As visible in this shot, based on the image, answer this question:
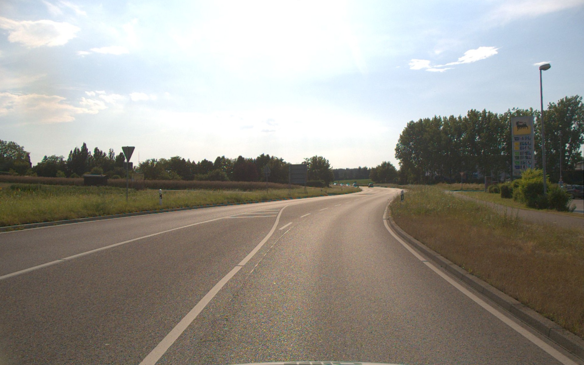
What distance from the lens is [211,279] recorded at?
302 inches

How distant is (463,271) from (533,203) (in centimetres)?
2345

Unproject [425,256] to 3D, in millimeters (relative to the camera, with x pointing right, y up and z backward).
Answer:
(2748, -1573, -10493)

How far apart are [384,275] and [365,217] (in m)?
13.7

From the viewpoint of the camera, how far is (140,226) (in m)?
16.7

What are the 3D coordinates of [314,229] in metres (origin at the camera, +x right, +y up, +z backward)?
(0.61, -1.59, -16.52)

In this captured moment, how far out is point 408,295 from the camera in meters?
6.89

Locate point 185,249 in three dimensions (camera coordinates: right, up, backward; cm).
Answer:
(-252, -150, -1109)

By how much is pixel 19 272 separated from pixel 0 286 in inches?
40.8

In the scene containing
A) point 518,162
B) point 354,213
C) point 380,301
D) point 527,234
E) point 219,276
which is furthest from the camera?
point 518,162

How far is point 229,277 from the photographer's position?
7.85 m

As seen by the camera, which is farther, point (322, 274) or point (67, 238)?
point (67, 238)

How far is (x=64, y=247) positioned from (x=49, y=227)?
546 cm

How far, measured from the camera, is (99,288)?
6.98 metres

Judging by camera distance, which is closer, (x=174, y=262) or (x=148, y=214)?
(x=174, y=262)

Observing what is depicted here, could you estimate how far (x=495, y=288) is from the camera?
6863 mm

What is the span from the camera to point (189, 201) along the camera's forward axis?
29.2 m

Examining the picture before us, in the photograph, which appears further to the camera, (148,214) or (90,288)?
(148,214)

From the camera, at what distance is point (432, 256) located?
34.1 ft

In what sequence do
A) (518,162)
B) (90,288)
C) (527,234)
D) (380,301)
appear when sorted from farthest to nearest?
1. (518,162)
2. (527,234)
3. (90,288)
4. (380,301)

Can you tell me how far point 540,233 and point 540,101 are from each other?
60.5 feet

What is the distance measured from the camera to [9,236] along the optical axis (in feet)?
43.1

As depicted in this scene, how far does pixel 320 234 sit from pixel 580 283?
8.61 meters
